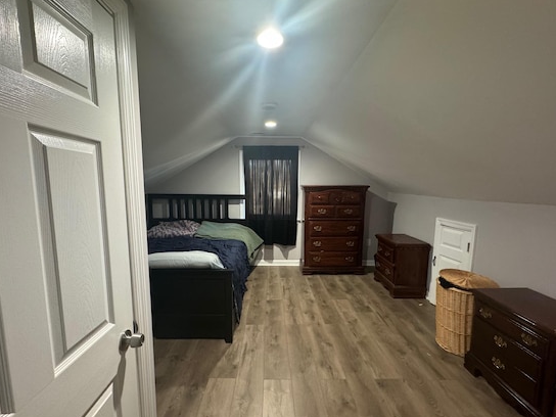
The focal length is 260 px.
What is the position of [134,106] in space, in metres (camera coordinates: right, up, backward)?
(-0.56, 0.40, -1.02)

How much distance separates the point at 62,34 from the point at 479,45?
1425mm

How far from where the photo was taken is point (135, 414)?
0.97m

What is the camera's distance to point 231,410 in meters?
1.59

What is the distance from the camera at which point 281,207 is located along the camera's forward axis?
4405mm

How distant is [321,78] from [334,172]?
2707mm

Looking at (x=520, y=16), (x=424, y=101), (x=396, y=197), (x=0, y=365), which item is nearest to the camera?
(x=0, y=365)

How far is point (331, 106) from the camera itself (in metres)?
2.41

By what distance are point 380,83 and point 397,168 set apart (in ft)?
4.66

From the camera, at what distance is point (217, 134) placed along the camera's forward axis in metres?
3.45

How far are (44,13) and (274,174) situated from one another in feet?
12.4

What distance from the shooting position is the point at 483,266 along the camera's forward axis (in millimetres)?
2454

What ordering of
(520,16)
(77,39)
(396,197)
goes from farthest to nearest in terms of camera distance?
(396,197), (520,16), (77,39)

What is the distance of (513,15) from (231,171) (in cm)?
384

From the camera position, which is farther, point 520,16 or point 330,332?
point 330,332

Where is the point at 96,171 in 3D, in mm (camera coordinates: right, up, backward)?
(-552, 111, -776)

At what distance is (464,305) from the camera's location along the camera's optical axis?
210 centimetres

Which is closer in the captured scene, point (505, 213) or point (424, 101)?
point (424, 101)

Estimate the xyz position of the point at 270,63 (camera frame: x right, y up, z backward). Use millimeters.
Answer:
(-50, 894, -1645)

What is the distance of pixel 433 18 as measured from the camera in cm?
109

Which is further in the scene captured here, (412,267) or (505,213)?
(412,267)

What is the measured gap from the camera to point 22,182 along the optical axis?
0.52m

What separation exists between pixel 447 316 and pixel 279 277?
225cm
